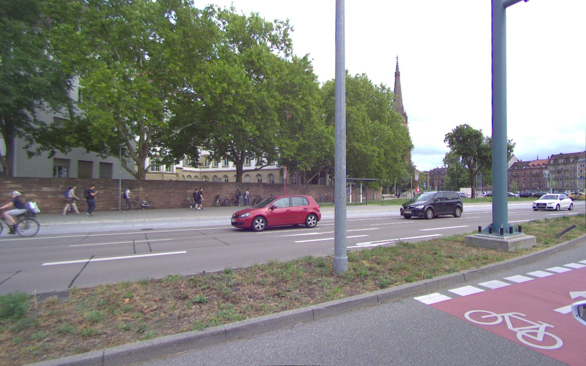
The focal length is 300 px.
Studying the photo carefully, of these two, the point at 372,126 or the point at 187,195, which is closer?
the point at 187,195

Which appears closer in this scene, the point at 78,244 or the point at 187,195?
the point at 78,244

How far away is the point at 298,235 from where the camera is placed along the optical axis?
1038 cm

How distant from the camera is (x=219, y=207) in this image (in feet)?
76.7

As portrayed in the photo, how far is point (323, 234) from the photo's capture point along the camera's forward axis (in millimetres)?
10359

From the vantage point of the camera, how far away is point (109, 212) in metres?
18.6

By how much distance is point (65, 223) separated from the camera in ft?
49.3

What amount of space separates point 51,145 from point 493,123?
27914 mm

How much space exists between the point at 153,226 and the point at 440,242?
41.6 ft

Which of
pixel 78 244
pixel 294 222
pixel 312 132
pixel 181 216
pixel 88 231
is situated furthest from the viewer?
pixel 312 132

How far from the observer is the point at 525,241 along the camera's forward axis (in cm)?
749

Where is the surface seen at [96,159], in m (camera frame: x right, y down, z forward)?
(-19.70, -2.51, 29.81)

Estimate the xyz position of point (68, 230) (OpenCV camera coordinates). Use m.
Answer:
(-9.71, 1.87, 12.86)

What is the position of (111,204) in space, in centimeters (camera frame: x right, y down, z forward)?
(-1315, 135, 2154)

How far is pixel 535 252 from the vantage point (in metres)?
6.67

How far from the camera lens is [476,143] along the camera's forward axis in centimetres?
4395

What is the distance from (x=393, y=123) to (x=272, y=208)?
37.4 metres

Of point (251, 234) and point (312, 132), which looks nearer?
point (251, 234)

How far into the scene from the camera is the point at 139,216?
1706cm

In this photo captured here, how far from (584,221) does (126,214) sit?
22.3 m

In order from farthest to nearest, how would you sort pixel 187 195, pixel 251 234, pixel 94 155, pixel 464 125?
pixel 464 125
pixel 94 155
pixel 187 195
pixel 251 234

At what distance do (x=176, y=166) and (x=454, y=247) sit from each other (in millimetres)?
59297

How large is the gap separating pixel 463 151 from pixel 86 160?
49161mm
